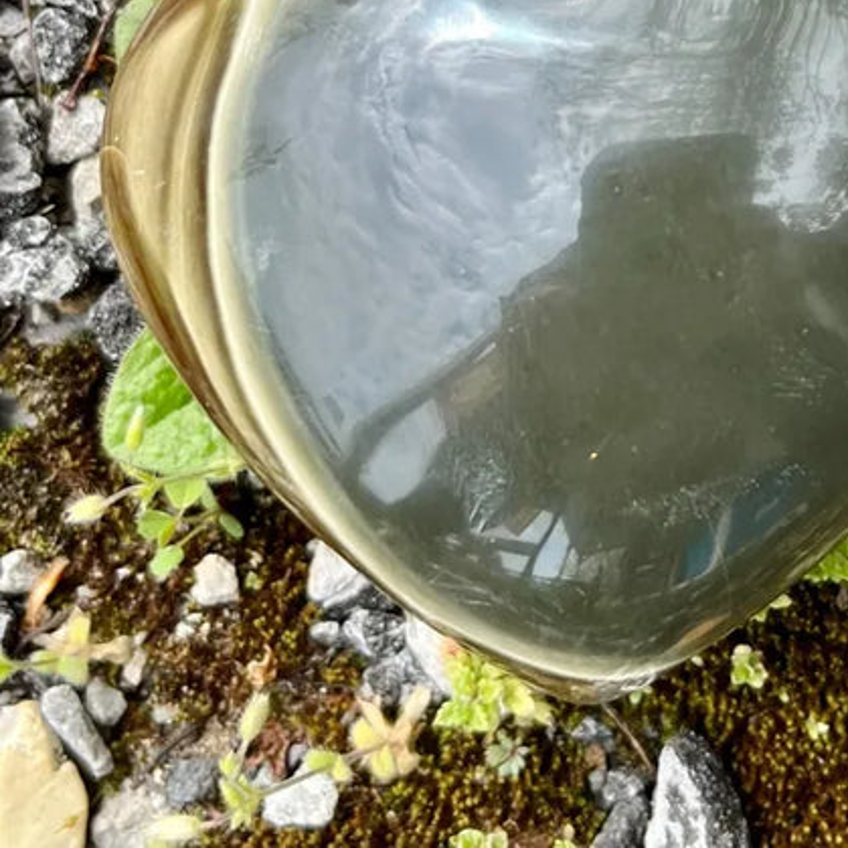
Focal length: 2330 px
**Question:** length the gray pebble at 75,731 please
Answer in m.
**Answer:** Roughly 0.011 m

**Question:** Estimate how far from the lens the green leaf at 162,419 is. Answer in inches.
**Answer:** Roughly 9.6 in

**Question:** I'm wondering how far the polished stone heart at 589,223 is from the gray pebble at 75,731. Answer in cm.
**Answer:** Roughly 9.6 cm

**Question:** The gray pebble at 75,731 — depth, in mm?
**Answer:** Roughly 248 mm

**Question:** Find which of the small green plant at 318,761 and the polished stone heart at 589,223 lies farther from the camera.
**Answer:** The small green plant

